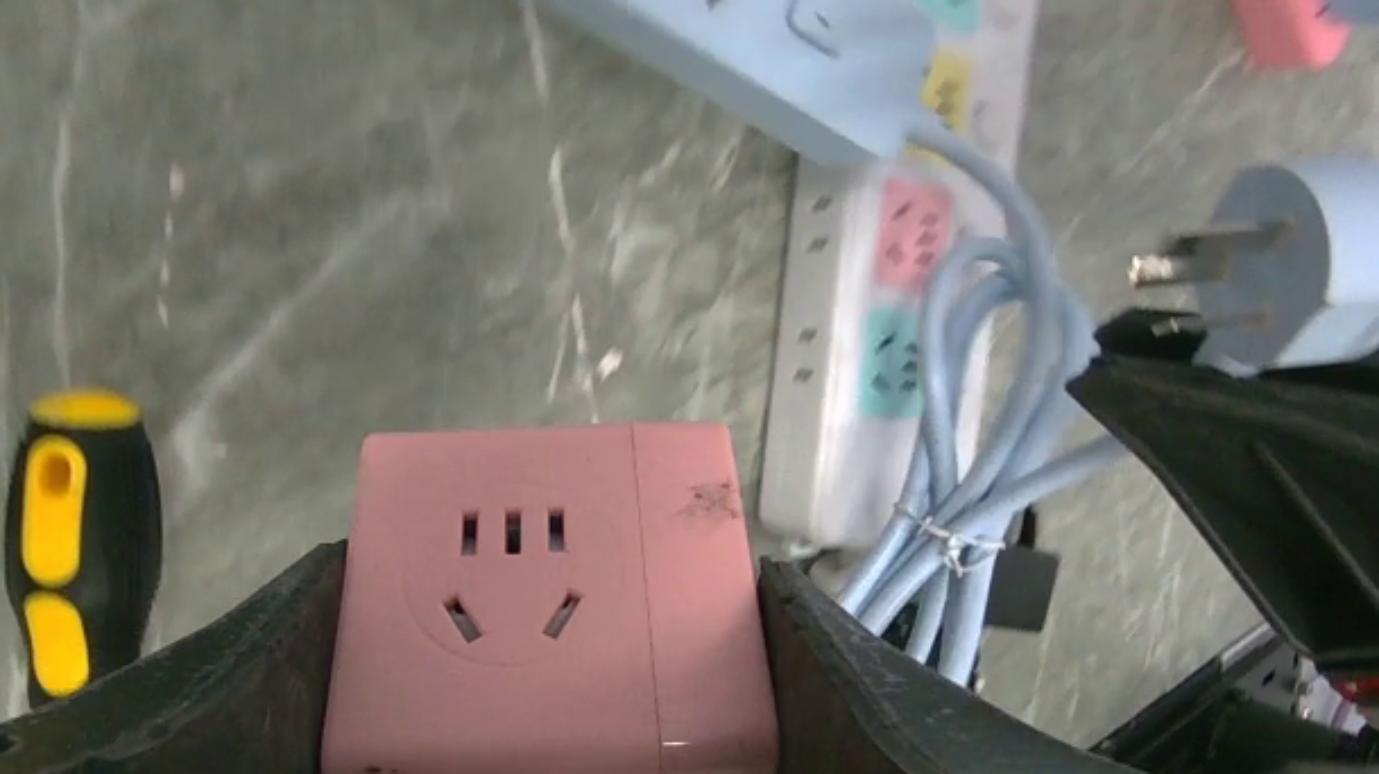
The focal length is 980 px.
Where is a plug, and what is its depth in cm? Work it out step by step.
Position in the image: (1298, 265)
Endpoints: (1262, 165), (1290, 365)
Apparent span = √((1290 - 1262)² + (365 - 165)²) = 202 px
True span ≈ 3.6 cm
Depth = focal length × true span / apparent span = 980 × 3.6 / 202 = 17.5 cm
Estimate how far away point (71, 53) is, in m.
0.208
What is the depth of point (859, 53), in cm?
27.2
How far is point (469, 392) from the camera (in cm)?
27.2
